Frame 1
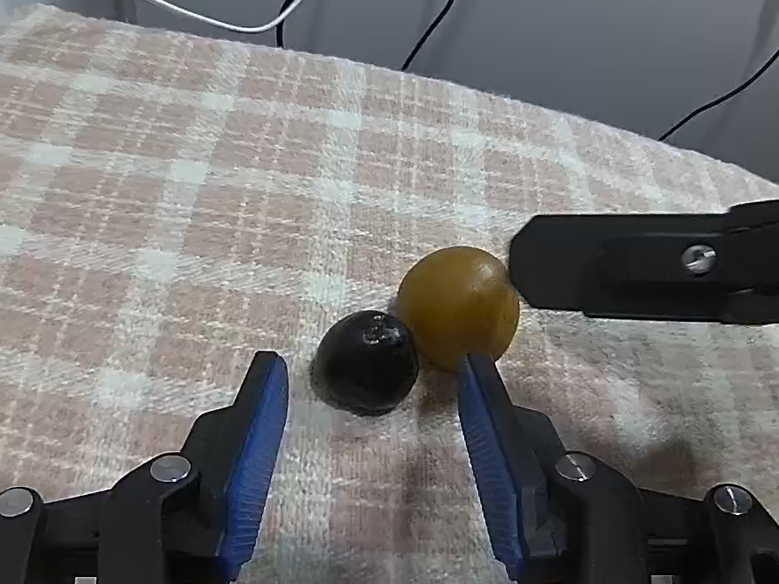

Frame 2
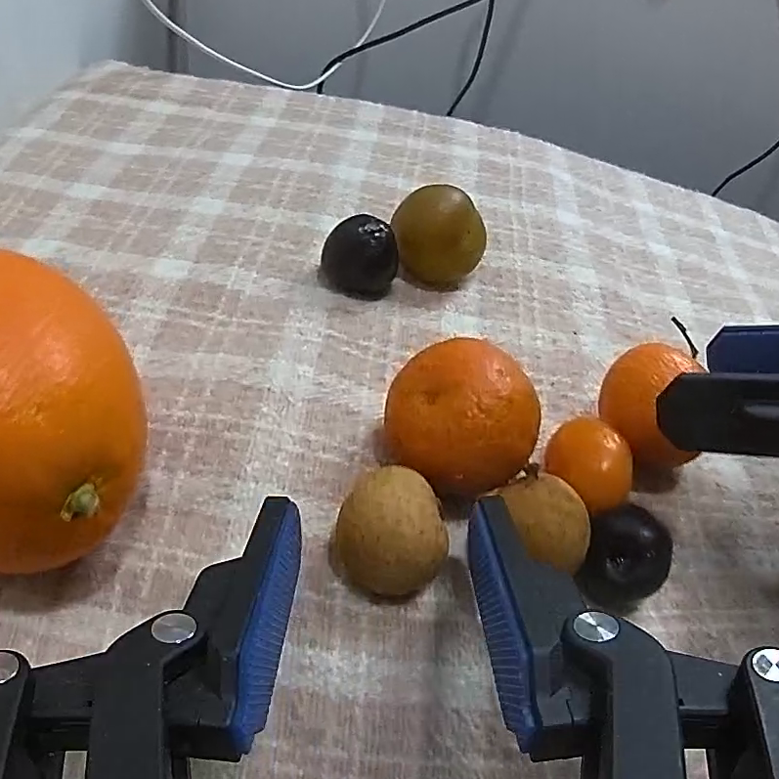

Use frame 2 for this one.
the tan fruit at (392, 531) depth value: 12.3 centimeters
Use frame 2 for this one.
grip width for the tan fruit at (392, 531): 2.6 centimeters
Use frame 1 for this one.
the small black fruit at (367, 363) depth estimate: 12.3 centimeters
